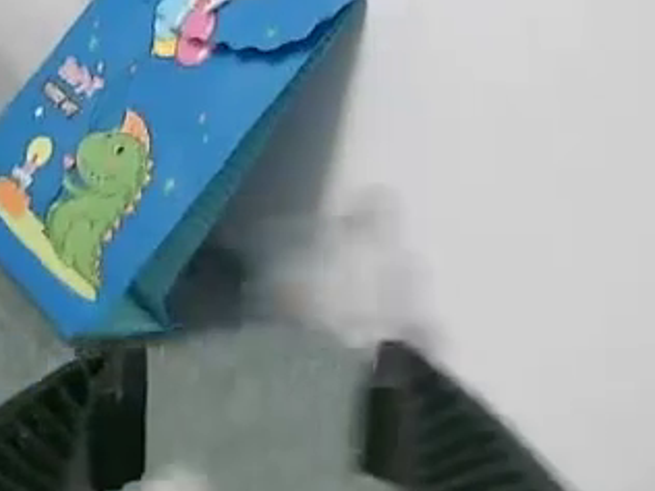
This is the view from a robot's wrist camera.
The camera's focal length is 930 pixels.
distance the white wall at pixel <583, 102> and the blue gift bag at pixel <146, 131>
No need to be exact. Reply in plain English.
About 264mm apart.
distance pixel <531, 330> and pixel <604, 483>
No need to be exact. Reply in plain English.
About 86mm apart.
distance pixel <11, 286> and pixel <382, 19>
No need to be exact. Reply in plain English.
About 294mm apart.
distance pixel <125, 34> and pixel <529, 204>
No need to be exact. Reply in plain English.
About 299mm apart.
